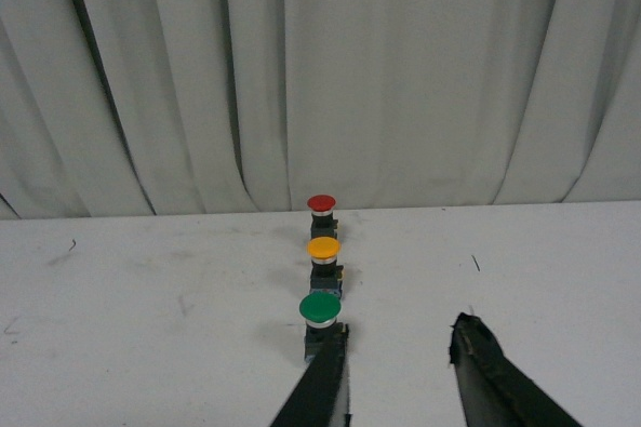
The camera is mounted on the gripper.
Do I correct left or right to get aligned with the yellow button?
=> left
